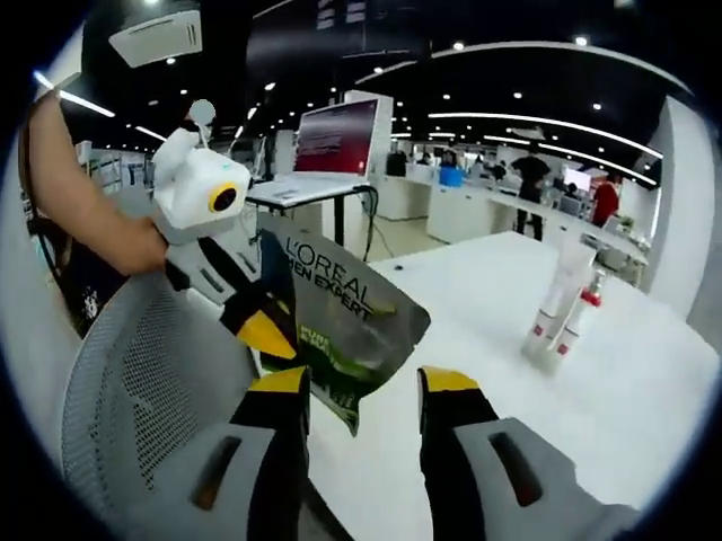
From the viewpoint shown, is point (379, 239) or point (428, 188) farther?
point (428, 188)

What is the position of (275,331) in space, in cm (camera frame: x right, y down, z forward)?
(-6.6, 5.0, 16.8)

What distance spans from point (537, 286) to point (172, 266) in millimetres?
704

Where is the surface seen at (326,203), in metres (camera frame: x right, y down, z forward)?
(-0.309, -0.533, 1.948)

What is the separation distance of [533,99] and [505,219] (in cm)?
251.3

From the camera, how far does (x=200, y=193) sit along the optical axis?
0.426ft

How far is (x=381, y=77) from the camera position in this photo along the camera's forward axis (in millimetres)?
3336

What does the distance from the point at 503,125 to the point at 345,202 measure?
4.637 metres

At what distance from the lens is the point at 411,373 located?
0.283 metres

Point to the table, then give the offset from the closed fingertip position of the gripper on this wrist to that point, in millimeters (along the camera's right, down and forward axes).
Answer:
[480,304], offset (221, 21, 304)

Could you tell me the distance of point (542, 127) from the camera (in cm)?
352.0

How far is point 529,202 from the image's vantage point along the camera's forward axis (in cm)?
270.6

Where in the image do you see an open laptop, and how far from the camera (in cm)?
[333, 140], 62.1 cm

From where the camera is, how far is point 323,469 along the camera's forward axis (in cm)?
16.2

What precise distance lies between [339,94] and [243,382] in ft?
2.685

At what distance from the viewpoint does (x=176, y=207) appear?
125 mm

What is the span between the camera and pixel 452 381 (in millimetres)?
88

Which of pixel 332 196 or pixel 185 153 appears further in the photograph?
pixel 332 196
